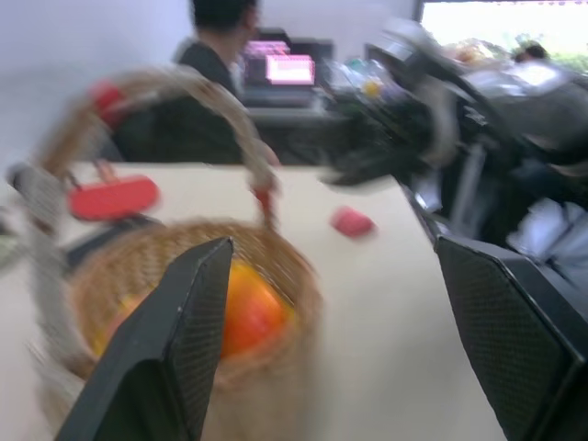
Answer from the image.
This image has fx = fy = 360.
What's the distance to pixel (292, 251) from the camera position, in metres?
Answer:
About 0.310 metres
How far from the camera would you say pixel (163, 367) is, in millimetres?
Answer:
About 58 millimetres
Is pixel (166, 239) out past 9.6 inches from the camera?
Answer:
Yes
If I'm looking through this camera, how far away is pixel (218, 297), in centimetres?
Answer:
About 8.6 centimetres
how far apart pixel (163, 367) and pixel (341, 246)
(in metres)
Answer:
About 0.428 metres
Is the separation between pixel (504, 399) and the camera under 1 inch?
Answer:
No
